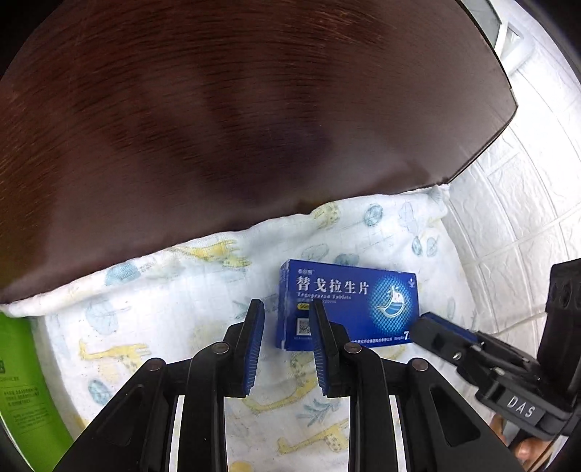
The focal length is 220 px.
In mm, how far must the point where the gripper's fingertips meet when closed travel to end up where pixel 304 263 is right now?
28

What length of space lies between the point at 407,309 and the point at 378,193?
0.099 metres

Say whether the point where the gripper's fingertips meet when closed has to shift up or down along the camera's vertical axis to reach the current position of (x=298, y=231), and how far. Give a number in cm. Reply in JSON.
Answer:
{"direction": "up", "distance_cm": 4.6}

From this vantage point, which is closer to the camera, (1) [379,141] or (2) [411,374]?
(2) [411,374]

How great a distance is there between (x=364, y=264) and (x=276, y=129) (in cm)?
12.7

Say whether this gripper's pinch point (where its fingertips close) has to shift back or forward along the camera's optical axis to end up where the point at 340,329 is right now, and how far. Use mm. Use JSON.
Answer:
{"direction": "back", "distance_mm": 41}

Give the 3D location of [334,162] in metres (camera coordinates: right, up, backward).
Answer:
(0.026, 0.049, -0.119)

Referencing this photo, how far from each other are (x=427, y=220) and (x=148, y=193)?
23.1 cm

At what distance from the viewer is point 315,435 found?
0.380ft

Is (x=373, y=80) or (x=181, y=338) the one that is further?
(x=181, y=338)

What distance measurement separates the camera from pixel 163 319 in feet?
0.390

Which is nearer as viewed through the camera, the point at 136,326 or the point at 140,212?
the point at 140,212

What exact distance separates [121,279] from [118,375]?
65 mm

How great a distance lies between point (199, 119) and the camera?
0.201ft

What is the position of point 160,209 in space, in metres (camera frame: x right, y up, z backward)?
(-0.062, 0.019, -0.094)

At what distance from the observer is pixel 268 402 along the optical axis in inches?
4.68

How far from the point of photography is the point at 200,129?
65mm

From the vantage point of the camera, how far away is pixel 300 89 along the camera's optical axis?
65 mm

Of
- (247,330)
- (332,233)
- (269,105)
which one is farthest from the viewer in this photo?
(332,233)

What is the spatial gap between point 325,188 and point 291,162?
42 mm

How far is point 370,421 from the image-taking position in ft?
0.144

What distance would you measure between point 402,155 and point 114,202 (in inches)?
6.84

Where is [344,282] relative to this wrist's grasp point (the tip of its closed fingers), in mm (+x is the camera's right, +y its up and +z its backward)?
(35, 13, -7)

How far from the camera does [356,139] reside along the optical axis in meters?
0.105

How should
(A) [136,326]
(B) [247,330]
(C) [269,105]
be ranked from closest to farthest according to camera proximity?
1. (C) [269,105]
2. (B) [247,330]
3. (A) [136,326]

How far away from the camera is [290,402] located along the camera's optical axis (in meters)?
0.122

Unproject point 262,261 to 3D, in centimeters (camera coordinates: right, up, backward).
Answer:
(-1.8, -0.9, -15.1)
